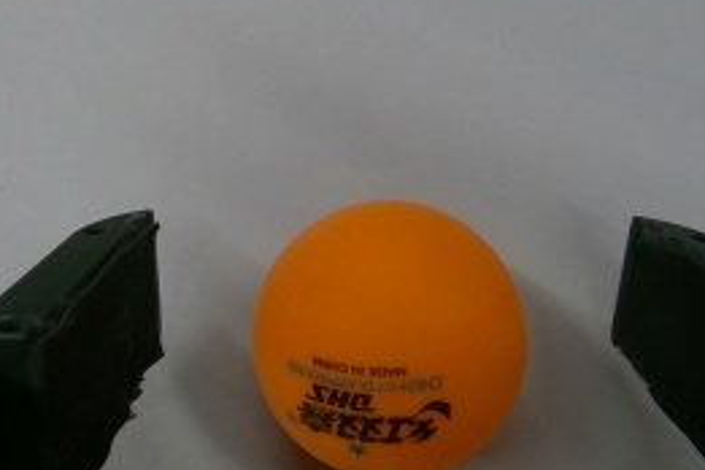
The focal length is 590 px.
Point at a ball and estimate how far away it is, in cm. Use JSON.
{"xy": [390, 336], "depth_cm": 7.2}
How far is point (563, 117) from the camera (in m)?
0.132
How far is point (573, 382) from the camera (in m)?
0.103
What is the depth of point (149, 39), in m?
0.152
